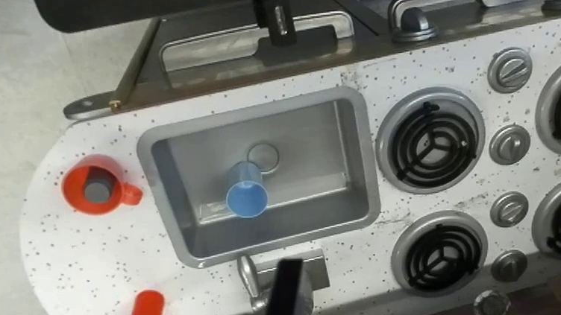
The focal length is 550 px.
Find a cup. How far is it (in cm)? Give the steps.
Location: (95, 189)
Edges: (76, 209), (122, 170)
Span in pixels = √((122 − 76)² + (209 − 170)²) = 60 px
Real span ≈ 6.0 cm
Distance = focal length × real span ÷ span in pixels = 550 × 6.0 ÷ 60 = 55.0 cm
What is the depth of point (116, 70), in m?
1.054
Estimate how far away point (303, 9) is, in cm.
75.0
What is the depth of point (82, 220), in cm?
60.0
